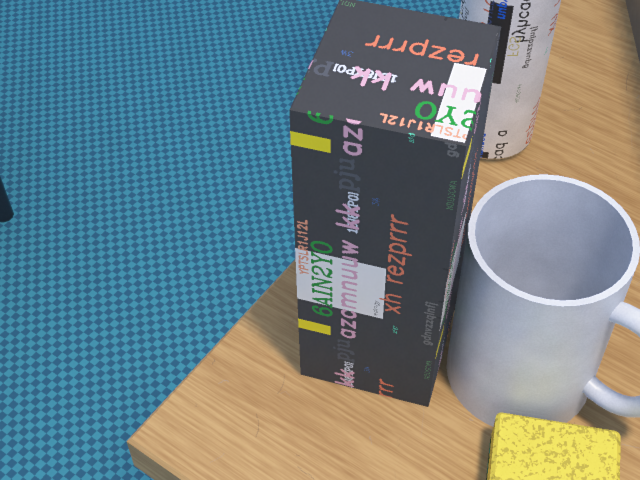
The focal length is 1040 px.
- camera range to pixel x=316, y=301: 47.9 centimeters
- dist pixel x=96, y=454 to pixel x=494, y=252: 90.0 centimeters
- viewer distance to pixel x=511, y=277: 53.0 centimeters
- Euclidean distance pixel x=201, y=356 to pixel x=511, y=277: 89.6 centimeters
- the box at x=386, y=191 z-depth: 40.7 centimeters
- pixel x=157, y=210/pixel x=96, y=454 farther from lens: Pixel x=157, y=210
- depth at pixel x=110, y=96: 169.8 centimeters
- pixel x=201, y=356 distance from lens: 137.8 centimeters
